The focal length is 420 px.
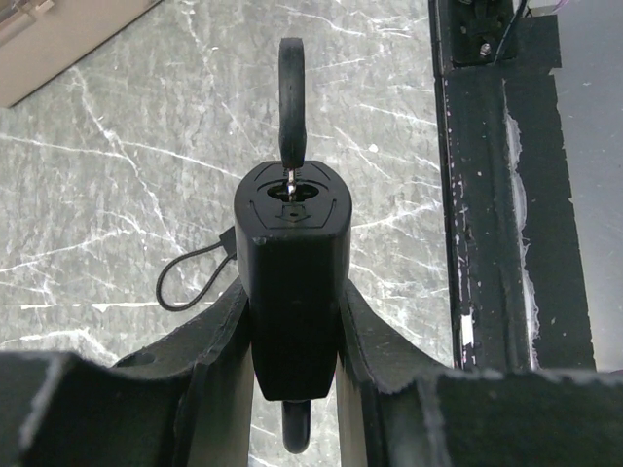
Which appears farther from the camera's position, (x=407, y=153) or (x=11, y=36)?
(x=11, y=36)

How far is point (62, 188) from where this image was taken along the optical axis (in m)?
0.580

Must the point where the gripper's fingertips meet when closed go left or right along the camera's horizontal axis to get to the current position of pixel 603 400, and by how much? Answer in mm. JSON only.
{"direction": "right", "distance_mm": 26}

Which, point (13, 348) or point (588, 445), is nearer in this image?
point (588, 445)

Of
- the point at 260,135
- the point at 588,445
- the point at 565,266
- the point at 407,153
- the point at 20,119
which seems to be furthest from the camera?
the point at 20,119

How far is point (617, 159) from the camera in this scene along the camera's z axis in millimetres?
416

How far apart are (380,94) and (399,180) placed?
10.9cm

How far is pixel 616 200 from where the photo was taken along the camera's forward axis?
40.8 cm

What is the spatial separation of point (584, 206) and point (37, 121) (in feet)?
2.348

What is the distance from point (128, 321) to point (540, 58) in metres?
0.565

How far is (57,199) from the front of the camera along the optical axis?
0.577 meters

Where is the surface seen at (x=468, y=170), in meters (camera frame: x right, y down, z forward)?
(0.170, -0.068, 0.451)

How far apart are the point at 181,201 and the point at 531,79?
0.429m

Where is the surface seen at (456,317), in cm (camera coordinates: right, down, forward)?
(14.9, 8.6, 42.8)

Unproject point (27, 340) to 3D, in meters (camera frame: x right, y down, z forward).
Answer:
(-0.366, 0.138, 0.544)

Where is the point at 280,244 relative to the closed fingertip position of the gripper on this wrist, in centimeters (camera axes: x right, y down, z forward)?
(-0.3, -1.6, -5.6)

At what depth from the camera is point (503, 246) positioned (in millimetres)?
426

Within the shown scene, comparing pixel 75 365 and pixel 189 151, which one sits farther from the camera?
pixel 189 151

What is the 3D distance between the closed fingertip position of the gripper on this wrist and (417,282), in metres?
0.316

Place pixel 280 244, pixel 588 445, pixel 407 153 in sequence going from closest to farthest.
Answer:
pixel 588 445 < pixel 280 244 < pixel 407 153

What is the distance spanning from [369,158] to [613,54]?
0.278m

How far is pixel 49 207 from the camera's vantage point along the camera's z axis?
579 mm

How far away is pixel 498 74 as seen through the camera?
46.2cm

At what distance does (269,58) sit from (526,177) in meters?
0.342

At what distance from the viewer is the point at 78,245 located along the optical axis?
0.554 metres

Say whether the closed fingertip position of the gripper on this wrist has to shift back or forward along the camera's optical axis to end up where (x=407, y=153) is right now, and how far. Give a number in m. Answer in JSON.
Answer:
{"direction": "forward", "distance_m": 0.323}

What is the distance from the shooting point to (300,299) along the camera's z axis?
3.95 inches
